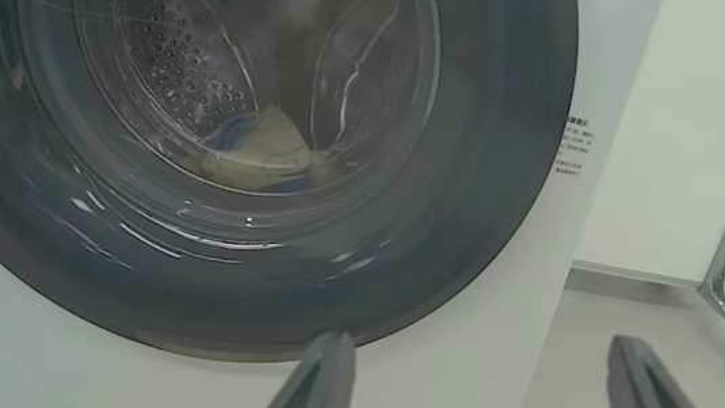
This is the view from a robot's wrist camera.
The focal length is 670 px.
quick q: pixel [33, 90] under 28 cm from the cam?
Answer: no
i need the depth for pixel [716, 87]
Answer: roughly 115.8 cm
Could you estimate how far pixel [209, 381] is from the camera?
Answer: roughly 61.7 cm
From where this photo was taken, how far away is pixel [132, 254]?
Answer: roughly 55.0 cm
